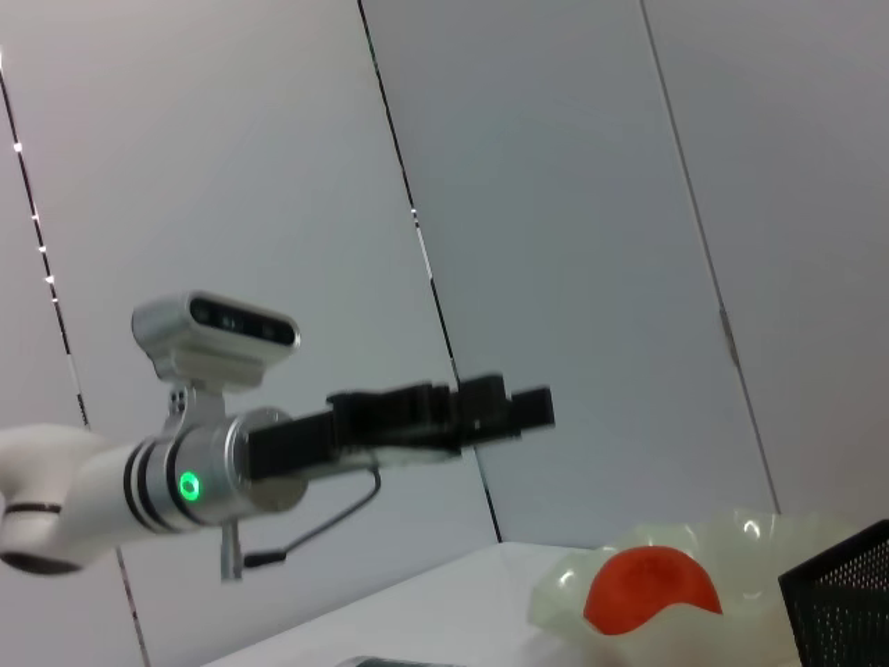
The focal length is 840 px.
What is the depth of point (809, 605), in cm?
32.4
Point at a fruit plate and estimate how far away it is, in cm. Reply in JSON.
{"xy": [723, 534], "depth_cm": 64.3}
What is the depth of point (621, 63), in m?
0.70
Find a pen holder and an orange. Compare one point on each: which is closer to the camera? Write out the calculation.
Pen holder: at (848, 612), depth ≈ 31.0 cm
Orange: at (652, 591), depth ≈ 52.5 cm
Comparison: 31.0 < 52.5
Closer to the camera: pen holder
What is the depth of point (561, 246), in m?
0.81
